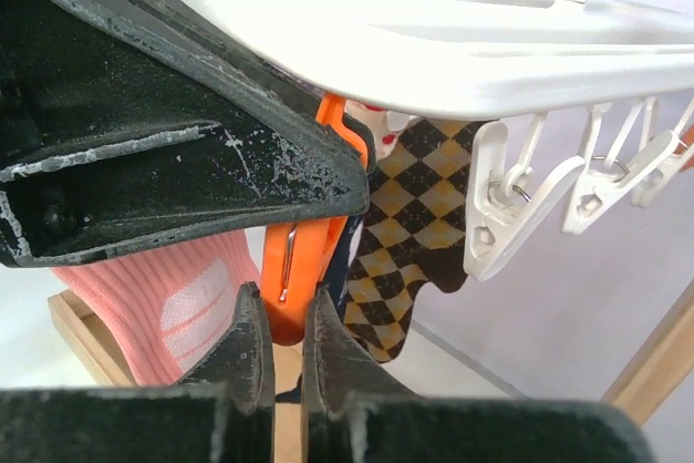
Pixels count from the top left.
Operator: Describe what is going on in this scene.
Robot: A dark gripper is closed on an orange clip beneath a white plastic hanging rack. Knitted items, one pink and ribbed and another with a brown and yellow diamond pattern, hang nearby. More clips dangle from the rack on the right, with pieces of wood and pale surfaces behind.
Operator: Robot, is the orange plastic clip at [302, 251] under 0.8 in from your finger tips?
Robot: nope
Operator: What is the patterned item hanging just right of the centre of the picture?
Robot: A brown and yellow argyle sock
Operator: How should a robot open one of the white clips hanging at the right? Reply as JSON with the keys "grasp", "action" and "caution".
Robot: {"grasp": "the two handle ends of the clip", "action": "squeeze the handles together until the jaws open", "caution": "avoid pulling on the rack or over-squeezing the plastic"}
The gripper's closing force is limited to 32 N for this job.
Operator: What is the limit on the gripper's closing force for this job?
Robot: The closing force is limited to 32 N.
